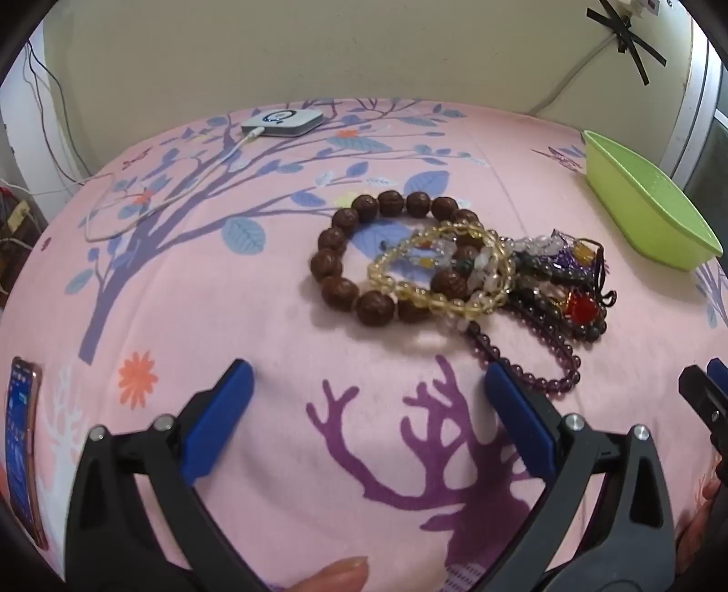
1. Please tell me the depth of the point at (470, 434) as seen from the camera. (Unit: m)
The point at (470, 434) sits about 0.095 m away.
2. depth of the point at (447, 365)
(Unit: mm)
Around 113 mm.
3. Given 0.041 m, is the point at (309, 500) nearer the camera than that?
no
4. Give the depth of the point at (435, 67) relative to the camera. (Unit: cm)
That's 29.1 cm.
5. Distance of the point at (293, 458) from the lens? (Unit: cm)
It's about 9.0 cm away.
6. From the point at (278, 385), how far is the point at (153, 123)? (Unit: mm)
About 511 mm.
